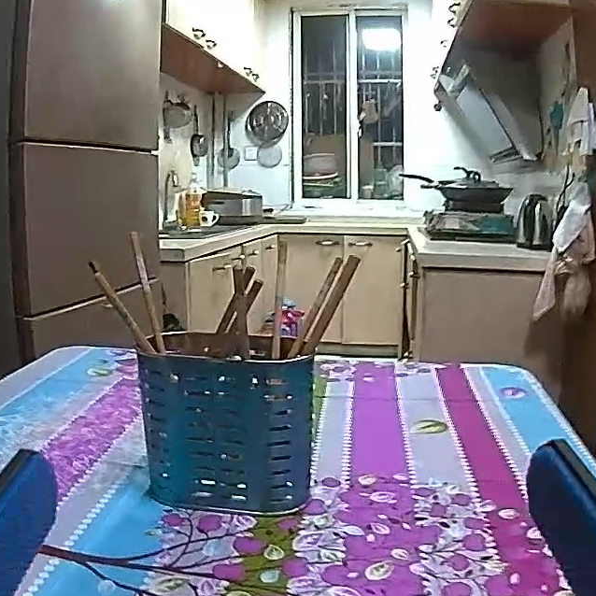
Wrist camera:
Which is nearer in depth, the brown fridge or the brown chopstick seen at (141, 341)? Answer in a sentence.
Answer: Depth-wise, of the brown fridge and the brown chopstick seen at (141, 341), the nearer is the brown chopstick.
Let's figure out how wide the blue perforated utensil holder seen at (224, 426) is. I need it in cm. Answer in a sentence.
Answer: Edge to edge, the blue perforated utensil holder seen at (224, 426) spans 14.0 centimeters.
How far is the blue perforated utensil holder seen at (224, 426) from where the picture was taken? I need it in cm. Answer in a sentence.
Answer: In this image, the depth of the blue perforated utensil holder seen at (224, 426) is roughly 45.3 centimeters.
